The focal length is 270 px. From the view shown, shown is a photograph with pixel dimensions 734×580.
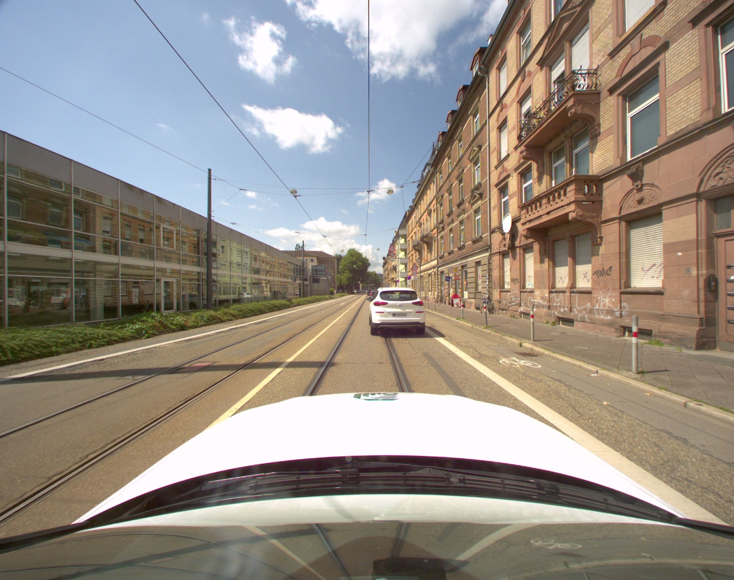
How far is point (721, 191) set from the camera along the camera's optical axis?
5.72 m

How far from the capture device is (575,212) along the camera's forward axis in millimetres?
8610

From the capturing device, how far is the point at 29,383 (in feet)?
15.6

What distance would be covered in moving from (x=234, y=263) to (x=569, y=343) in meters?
25.7

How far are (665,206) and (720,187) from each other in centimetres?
102

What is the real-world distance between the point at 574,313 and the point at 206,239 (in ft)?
76.8

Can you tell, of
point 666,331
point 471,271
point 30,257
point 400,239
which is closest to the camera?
point 666,331

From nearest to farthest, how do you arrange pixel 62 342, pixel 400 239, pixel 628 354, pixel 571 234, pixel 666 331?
pixel 628 354 < pixel 666 331 < pixel 62 342 < pixel 571 234 < pixel 400 239

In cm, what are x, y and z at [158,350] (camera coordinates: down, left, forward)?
(168, 590, 760)

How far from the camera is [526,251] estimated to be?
13233 mm

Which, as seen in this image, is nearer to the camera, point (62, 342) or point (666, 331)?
point (666, 331)

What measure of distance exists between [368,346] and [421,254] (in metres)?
33.3

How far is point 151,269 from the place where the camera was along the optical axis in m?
16.7

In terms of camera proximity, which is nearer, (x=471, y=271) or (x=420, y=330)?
(x=420, y=330)

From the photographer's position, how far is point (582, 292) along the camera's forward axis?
9481 mm

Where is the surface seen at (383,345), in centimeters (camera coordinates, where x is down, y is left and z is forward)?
(158, -32, 770)

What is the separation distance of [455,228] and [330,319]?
567 inches

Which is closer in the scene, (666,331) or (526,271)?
(666,331)

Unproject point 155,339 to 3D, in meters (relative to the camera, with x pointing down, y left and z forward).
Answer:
(1.73, 7.32, 9.29)

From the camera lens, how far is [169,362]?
19.7 ft

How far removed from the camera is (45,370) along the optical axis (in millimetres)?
5735

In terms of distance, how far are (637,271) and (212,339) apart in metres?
12.8

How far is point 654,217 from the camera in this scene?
7.28m
